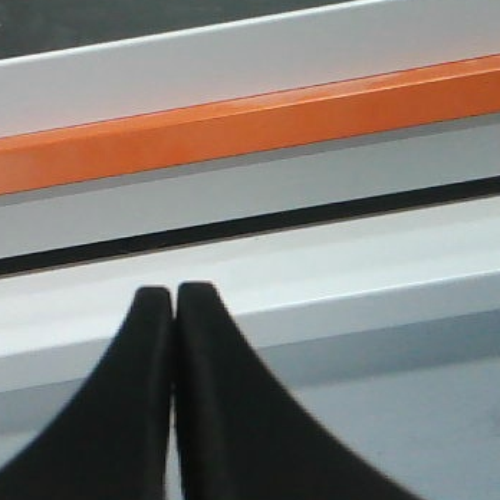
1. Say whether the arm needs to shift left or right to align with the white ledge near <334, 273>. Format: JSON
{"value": "right"}
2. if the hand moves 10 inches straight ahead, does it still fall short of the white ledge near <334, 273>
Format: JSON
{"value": false}
